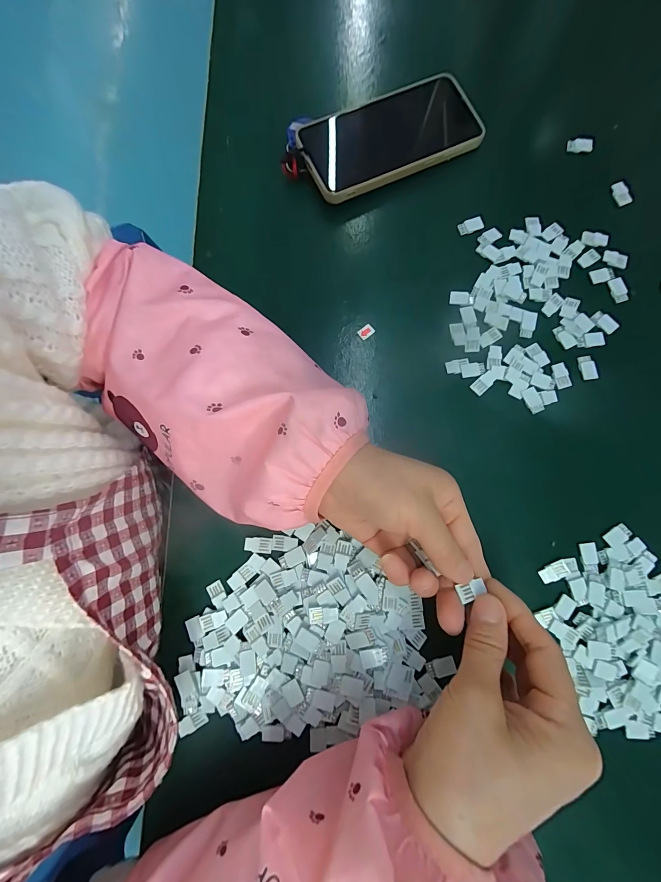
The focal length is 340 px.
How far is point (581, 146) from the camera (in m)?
0.318
